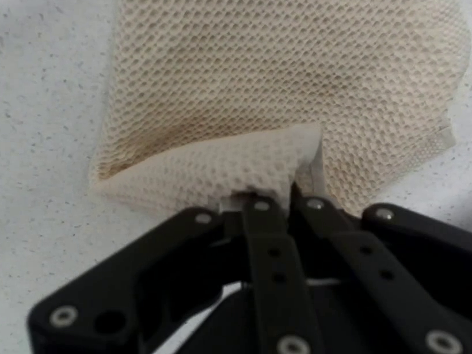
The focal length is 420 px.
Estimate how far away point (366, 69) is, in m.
0.233
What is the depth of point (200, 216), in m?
0.123
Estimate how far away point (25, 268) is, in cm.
30.3
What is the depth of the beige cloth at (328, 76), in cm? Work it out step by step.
Physical span ~ 18.8 cm
Opposite edges: (113, 76), (460, 76)
Span in the image = 460 - 113 = 347 px
Distance from the camera = focal length * physical span / span in the image = 420 * 18.8 / 347 = 22.8 cm
